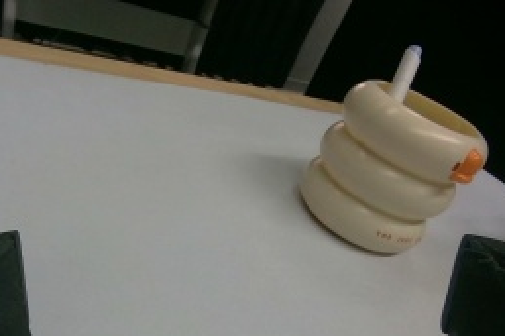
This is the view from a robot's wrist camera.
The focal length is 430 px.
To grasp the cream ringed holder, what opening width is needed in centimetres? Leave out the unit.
9.8
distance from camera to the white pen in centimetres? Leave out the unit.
28.6
